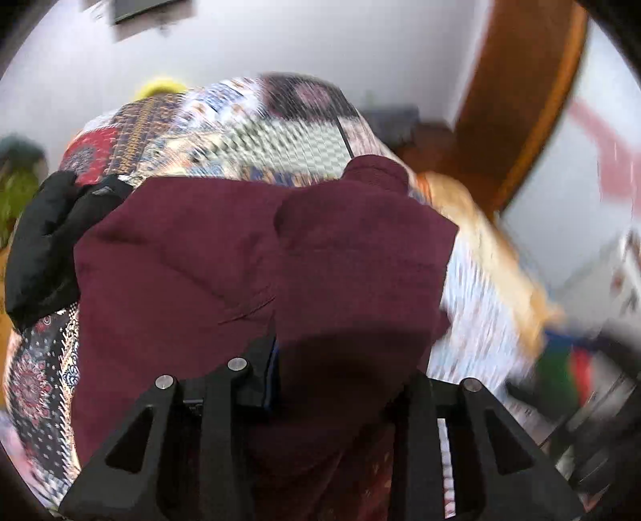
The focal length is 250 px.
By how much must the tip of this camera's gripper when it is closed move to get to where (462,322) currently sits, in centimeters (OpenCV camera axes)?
(12.4, 2.0, 5.3)

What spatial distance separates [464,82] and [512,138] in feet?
2.12

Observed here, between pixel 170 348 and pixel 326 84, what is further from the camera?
pixel 326 84

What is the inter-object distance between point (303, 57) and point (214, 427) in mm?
1504

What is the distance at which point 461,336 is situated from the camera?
17.6 centimetres

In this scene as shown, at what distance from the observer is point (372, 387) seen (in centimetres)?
7.1

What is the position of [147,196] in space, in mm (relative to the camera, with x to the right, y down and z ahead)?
(-124, -45, 140)

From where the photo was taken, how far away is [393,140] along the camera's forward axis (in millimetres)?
1259

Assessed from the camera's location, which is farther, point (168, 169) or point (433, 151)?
point (433, 151)

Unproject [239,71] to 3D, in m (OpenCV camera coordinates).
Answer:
(-0.427, -0.982, 0.960)

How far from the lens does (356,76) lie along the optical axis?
3.978 feet

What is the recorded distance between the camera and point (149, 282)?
0.401 feet

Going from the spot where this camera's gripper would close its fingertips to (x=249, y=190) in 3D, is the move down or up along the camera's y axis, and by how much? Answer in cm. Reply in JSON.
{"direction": "up", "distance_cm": 7.8}

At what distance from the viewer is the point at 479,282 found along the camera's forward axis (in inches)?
8.10

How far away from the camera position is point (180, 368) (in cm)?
9.9

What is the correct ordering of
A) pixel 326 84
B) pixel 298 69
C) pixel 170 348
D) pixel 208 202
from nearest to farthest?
1. pixel 170 348
2. pixel 208 202
3. pixel 326 84
4. pixel 298 69

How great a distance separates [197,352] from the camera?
106 mm

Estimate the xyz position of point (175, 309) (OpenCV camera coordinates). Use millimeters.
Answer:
(-81, 28, 118)

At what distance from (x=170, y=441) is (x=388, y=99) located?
188.3 centimetres

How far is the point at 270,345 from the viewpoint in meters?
0.09

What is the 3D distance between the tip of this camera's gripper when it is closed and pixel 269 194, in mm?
82

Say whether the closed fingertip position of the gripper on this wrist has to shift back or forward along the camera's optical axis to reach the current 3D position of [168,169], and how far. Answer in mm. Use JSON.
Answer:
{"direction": "forward", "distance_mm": 141}

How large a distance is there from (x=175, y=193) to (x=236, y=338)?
4.15 inches

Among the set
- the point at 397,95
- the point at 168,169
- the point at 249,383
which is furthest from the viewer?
the point at 397,95

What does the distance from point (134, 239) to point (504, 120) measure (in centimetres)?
203.8

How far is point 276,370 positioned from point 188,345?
0.06 metres

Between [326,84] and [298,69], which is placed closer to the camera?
[326,84]
